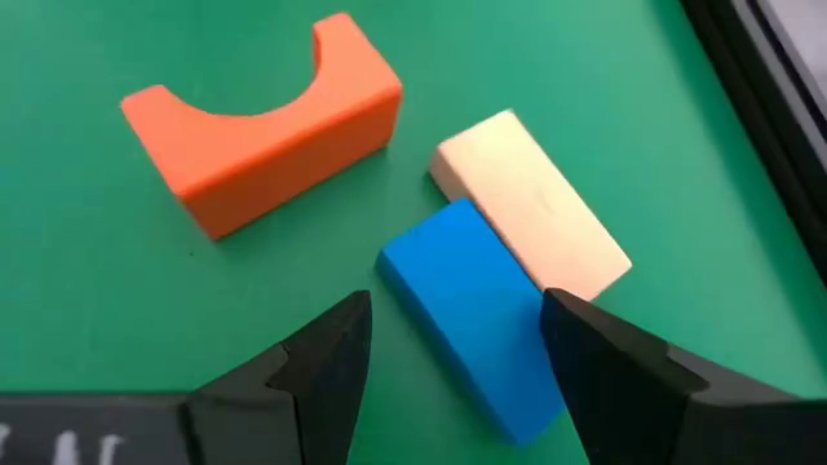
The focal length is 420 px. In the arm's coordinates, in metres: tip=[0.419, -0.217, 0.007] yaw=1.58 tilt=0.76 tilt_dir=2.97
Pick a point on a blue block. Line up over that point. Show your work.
Blue block: at (472, 317)
Where the gripper would land: (457, 306)
Error right in the image: about 0.003 m
Error up in the image: about -0.003 m
Image right, in the arm's axes = (cos(yaw), sin(yaw)) = (cos(1.58), sin(1.58)) = (-0.009, 1.000)
Image up, in the arm's axes = (-sin(yaw), cos(yaw)) = (-1.000, -0.009)
Move = error right * image right + error up * image up = 0.003 * (-0.009, 1.000) + (-0.003) * (-1.000, -0.009) = (0.003, 0.003) m
Goal = tip + move = (0.419, -0.217) + (0.003, 0.003) = (0.422, -0.214) m
Distance to move = sqrt(0.003^2 + 0.003^2) = 0.004 m
Lined up already (within 0.02 m)? 0.004 < 0.02, so yes
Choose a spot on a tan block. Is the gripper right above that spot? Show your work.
Tan block: at (530, 200)
Where the gripper would land: (457, 306)
Error right in the image: about 0.020 m
Error up in the image: about 0.030 m
Image right, in the arm's axes = (cos(yaw), sin(yaw)) = (cos(1.58), sin(1.58)) = (-0.009, 1.000)
Image up, in the arm's axes = (-sin(yaw), cos(yaw)) = (-1.000, -0.009)
Move = error right * image right + error up * image up = 0.020 * (-0.009, 1.000) + 0.030 * (-1.000, -0.009) = (-0.030, 0.020) m
Goal = tip + move = (0.419, -0.217) + (-0.030, 0.020) = (0.389, -0.197) m
Distance to move = sqrt((-0.030)^2 + 0.020^2) = 0.036 m
Lined up (within 0.02 m)? 0.036 >= 0.02, so no
